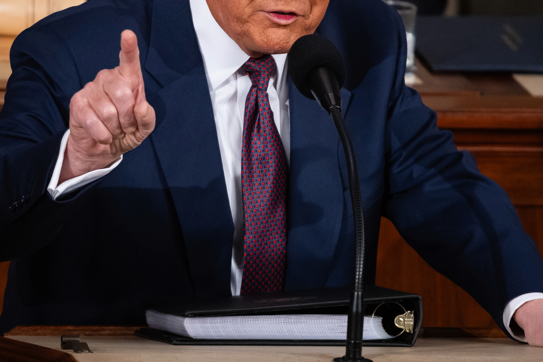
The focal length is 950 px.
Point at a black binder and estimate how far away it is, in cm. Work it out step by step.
Pixel: (292, 307)
Edges: (136, 331), (420, 309)
Size in pixels = √((420 − 136)² + (331 − 309)²) = 285 px
True size ≈ 29.2 cm
Depth = focal length × true size ÷ size in pixels = 950 × 29.2 ÷ 285 = 97.3 cm
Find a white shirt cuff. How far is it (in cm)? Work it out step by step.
Pixel: (75, 180)
Edges: (49, 183), (122, 159)
Size in pixels = √((122 − 49)² + (183 − 159)²) = 77 px
True size ≈ 8.5 cm
Depth = focal length × true size ÷ size in pixels = 950 × 8.5 ÷ 77 = 104.9 cm
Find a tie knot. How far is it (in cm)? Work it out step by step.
Pixel: (260, 70)
Edges: (253, 85), (267, 54)
Size in pixels = √((267 − 253)² + (85 − 54)²) = 34 px
True size ≈ 4.7 cm
Depth = focal length × true size ÷ size in pixels = 950 × 4.7 ÷ 34 = 131.3 cm
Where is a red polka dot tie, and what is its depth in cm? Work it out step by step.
Pixel: (263, 185)
Edges: (260, 58), (265, 291)
Size in pixels = √((265 − 260)² + (291 − 58)²) = 233 px
True size ≈ 31.2 cm
Depth = focal length × true size ÷ size in pixels = 950 × 31.2 ÷ 233 = 127.2 cm
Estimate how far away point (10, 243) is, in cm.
110.2
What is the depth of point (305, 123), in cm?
132.4
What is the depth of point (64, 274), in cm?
130.0
